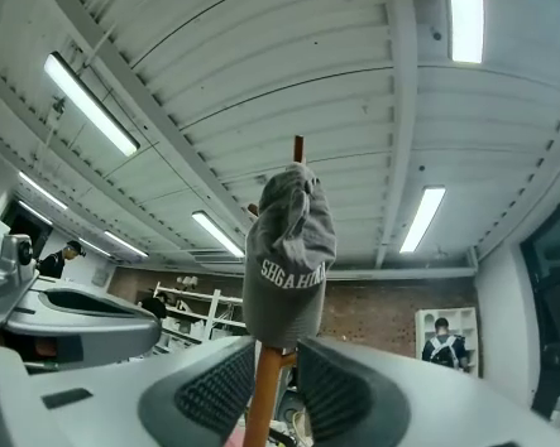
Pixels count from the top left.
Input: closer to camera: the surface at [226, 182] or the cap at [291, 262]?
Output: The cap at [291, 262]
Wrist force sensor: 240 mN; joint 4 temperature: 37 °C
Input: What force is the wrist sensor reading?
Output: The wrist force sensor reads 240 mN.
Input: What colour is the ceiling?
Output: White
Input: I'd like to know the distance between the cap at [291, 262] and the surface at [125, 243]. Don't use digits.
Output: Fifteen feet
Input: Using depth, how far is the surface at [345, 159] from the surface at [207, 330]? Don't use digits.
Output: Ten feet
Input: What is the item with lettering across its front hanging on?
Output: A wooden stand
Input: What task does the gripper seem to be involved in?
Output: Hanging up or taking down a hat
